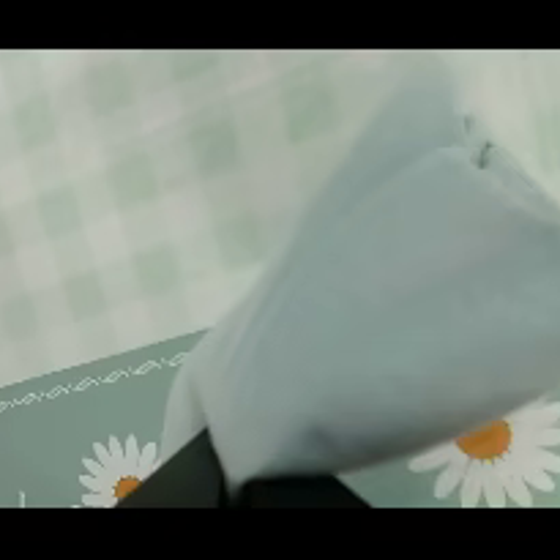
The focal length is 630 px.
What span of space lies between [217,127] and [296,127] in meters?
0.066

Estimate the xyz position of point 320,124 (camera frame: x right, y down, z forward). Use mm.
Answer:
(30, -117, 483)

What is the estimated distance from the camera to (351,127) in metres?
0.475

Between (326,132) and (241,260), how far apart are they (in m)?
0.120

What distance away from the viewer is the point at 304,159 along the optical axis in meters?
0.490

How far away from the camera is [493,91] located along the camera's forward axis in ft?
1.451

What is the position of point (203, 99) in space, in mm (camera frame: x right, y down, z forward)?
(-62, -145, 508)

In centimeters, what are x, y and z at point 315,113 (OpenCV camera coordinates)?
(2.6, -12.6, 48.3)

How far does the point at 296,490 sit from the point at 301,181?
1.231ft

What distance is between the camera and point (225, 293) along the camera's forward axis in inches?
20.53

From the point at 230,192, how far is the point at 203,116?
6.5 cm

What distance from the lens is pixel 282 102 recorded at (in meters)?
0.490

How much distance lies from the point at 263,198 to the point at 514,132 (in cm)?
18.4

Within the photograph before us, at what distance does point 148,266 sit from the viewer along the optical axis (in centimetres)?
54.0

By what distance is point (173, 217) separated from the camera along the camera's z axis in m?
0.533

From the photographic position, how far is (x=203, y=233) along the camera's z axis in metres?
0.522

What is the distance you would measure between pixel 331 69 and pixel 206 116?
0.106 meters

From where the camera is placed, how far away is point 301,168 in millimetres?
491
